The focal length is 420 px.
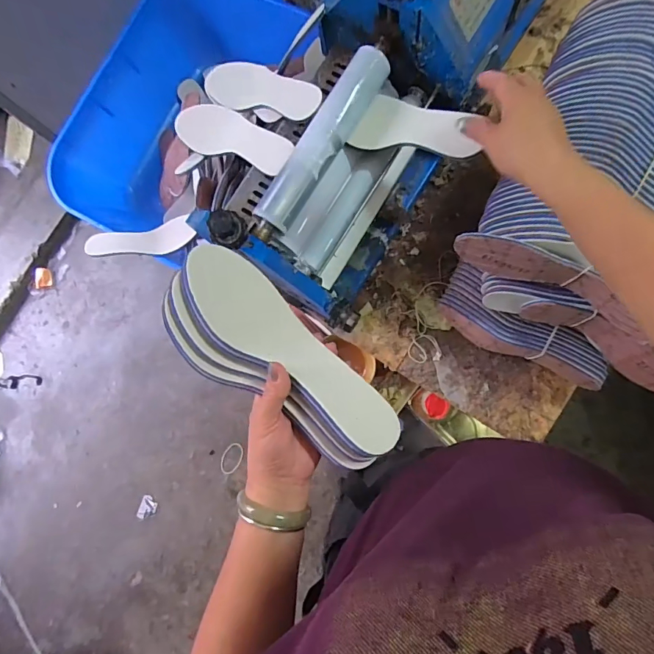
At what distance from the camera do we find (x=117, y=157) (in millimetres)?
1001

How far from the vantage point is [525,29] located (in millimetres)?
702

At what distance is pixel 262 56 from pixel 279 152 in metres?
0.718

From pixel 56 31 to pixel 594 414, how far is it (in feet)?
5.791

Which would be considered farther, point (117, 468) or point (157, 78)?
point (117, 468)

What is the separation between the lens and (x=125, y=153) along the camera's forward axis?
1.016m

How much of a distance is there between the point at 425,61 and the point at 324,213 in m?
0.234

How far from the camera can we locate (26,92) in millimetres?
1092

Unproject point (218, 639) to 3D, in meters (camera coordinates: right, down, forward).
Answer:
(-0.088, 0.255, 0.346)

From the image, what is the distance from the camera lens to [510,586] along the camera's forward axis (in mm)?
187

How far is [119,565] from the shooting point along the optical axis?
140.2cm

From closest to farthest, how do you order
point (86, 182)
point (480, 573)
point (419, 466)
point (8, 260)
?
point (480, 573)
point (419, 466)
point (86, 182)
point (8, 260)

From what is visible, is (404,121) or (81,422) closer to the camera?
(404,121)

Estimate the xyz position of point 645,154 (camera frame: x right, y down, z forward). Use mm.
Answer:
(349, -189, 464)

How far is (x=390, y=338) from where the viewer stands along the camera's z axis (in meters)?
0.682

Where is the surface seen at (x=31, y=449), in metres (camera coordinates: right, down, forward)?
(-1.021, 0.424, 1.469)

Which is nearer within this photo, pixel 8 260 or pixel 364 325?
pixel 364 325

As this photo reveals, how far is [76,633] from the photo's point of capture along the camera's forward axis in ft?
4.489

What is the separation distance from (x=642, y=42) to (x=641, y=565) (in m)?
0.571

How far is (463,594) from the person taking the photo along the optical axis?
0.191 meters

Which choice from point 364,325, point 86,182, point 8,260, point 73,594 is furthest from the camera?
point 8,260

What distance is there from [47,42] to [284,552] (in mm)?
1320

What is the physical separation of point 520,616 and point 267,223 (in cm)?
46.9
